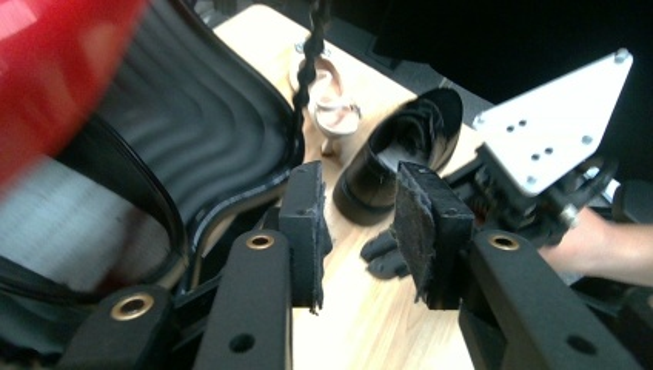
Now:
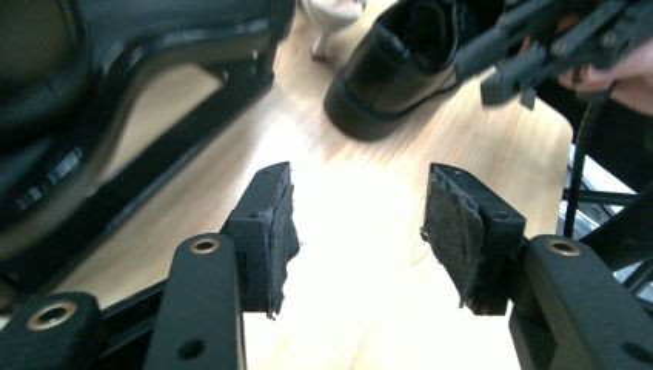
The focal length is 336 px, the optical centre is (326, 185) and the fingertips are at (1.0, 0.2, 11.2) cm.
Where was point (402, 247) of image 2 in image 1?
[399, 315]
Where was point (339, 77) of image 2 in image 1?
[342, 179]
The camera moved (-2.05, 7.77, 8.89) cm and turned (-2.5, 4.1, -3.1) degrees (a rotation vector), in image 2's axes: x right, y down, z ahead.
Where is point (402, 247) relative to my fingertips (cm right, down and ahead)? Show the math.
In image 1: (399, 315)
Lens distortion: small
Without the rotation = (399, 315) rotated by (2.5, -4.1, 3.1) degrees = (367, 300)
Parallax in y = 300 - 247 = 53 px
Pixels from centre = 300 - 185 = 115 px
Depth = (focal length * move down - pixels from centre * move ahead) / parallax = (336 * 7.77 - 115 * 8.89) / 53 = (2610.72 - 1022.35) / 53 = 1588.37 / 53 = 30.0 cm
Right of the camera = (x - centre x) * depth / focal length = (402 - 326) * 30.0 / 336 = 6.8 cm
Down from the camera = (y - centre y) * depth / focal length = (247 - 185) * 30.0 / 336 = 5.5 cm
Offset = (right, down, depth) - fingertips = (6.8, 5.5, 30.0) - (1.0, 0.2, 11.2) = (5.8, 5.3, 18.8) cm
Between the fingers? no
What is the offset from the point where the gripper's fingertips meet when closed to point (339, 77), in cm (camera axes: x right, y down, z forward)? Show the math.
In image 1: (342, 179)
Lens distortion: small
Without the rotation = (342, 179) rotated by (2.5, -4.1, 3.1) degrees = (319, 165)
Parallax in y = 165 - 77 = 88 px
Pixels from centre = 165 - 185 = -20 px
Depth = (focal length * move down - pixels from centre * move ahead) / parallax = (336 * 7.77 - (-20) * 8.89) / 88 = (2610.72 - (-177.8)) / 88 = 2788.52 / 88 = 31.7 cm
Right of the camera = (x - centre x) * depth / focal length = (339 - 326) * 31.7 / 336 = 1.2 cm
Down from the camera = (y - centre y) * depth / focal length = (77 - 185) * 31.7 / 336 = -10.2 cm
Offset = (right, down, depth) - fingertips = (1.2, -10.2, 31.7) - (1.0, 0.2, 11.2) = (0.2, -10.4, 20.5) cm
Between the fingers? no
